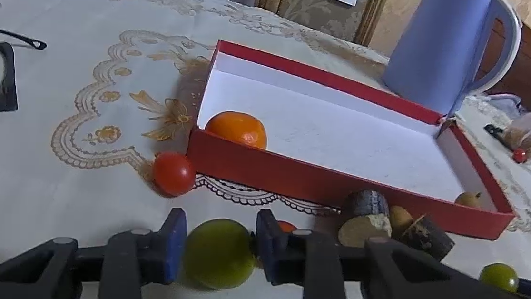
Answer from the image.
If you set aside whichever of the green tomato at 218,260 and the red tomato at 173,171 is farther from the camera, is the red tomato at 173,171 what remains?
no
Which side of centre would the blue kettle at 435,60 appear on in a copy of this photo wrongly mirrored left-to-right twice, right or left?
right
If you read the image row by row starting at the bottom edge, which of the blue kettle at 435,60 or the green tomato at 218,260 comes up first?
the green tomato
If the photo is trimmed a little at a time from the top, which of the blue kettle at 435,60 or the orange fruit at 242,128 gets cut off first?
the blue kettle
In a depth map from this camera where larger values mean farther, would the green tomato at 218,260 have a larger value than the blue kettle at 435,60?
no
